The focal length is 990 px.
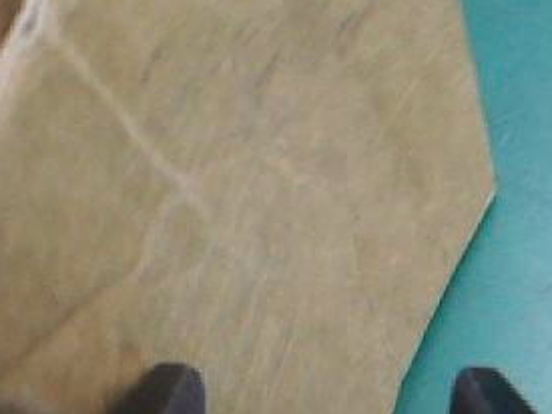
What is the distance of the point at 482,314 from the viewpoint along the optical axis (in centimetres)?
24.9

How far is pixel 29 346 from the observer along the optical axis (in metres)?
0.110

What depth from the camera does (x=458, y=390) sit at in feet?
0.366

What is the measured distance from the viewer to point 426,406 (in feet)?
0.807

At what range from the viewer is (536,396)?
0.775 feet

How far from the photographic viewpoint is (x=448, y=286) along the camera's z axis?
25.6 cm
